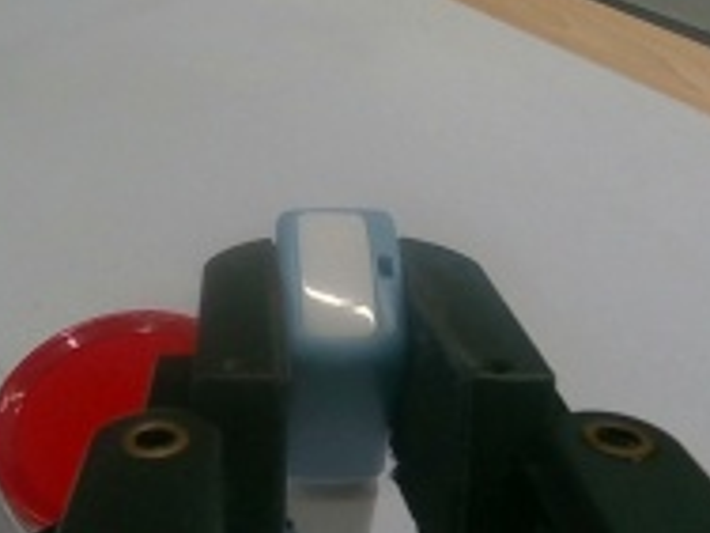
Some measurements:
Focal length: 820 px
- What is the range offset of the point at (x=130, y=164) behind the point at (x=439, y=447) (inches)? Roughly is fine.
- 9 inches
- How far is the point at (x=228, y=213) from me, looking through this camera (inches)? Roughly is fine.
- 12 inches
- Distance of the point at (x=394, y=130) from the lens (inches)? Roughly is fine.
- 14 inches
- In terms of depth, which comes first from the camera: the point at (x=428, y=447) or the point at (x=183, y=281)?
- The point at (x=428, y=447)
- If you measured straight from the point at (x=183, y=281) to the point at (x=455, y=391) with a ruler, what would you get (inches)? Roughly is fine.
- 8 inches
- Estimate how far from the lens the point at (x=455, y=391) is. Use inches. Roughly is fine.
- 3 inches
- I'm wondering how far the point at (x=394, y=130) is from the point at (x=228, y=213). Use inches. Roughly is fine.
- 3 inches
